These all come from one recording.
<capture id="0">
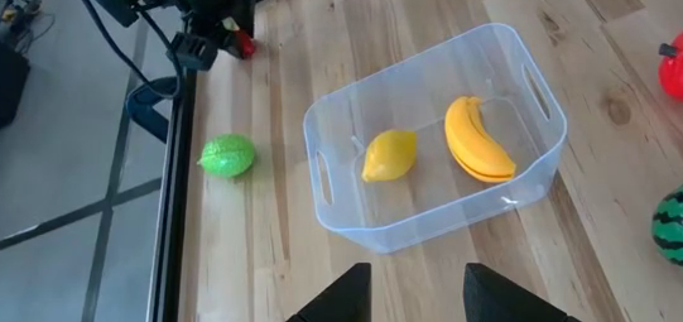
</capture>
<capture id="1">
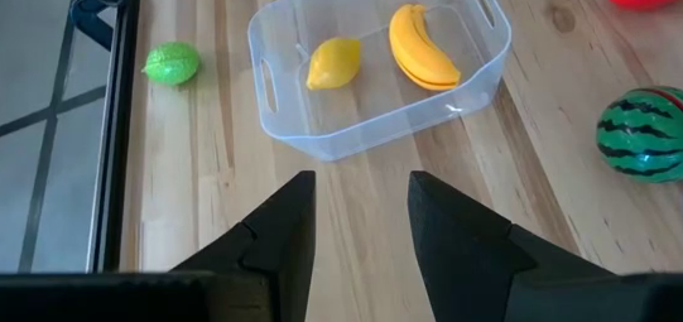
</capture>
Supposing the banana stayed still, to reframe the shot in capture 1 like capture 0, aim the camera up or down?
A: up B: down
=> A
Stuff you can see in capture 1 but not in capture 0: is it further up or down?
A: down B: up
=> A
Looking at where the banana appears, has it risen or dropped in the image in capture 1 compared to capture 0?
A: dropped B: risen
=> B
